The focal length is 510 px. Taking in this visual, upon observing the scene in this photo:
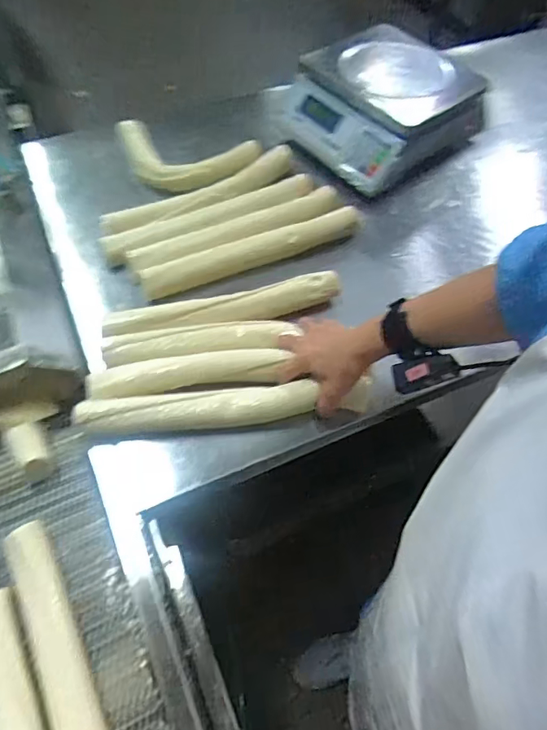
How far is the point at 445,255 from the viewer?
89.7 centimetres

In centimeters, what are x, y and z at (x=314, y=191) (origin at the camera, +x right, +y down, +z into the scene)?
(7.4, -31.3, 91.7)

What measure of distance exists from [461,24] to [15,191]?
1.83 meters

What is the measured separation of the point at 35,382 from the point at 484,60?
3.867 ft

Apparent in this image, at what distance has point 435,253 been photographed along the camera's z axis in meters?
0.90

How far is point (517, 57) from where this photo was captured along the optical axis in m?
1.20

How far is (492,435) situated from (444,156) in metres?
0.87

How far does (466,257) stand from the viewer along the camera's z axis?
0.90 meters

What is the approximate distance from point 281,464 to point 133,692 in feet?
1.02

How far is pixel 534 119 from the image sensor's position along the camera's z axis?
1.08 meters

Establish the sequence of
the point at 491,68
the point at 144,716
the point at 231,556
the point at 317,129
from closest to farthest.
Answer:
the point at 144,716 → the point at 231,556 → the point at 317,129 → the point at 491,68

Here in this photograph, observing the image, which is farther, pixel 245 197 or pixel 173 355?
pixel 173 355

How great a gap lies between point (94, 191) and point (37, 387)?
1.289ft

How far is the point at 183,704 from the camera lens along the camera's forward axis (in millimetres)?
568

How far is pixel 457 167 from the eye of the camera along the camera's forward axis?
1011 millimetres

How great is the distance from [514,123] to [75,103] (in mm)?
2049

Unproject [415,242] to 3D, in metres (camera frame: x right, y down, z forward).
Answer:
(0.254, -0.219, 0.911)

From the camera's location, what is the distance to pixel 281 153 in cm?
98.9

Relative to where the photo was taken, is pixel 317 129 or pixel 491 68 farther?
pixel 491 68

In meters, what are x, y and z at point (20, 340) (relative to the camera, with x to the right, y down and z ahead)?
(-0.404, -0.040, 0.815)

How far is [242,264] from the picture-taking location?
34.87 inches

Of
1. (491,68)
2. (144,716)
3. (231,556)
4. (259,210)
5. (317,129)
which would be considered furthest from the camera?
(491,68)

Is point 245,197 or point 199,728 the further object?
point 245,197
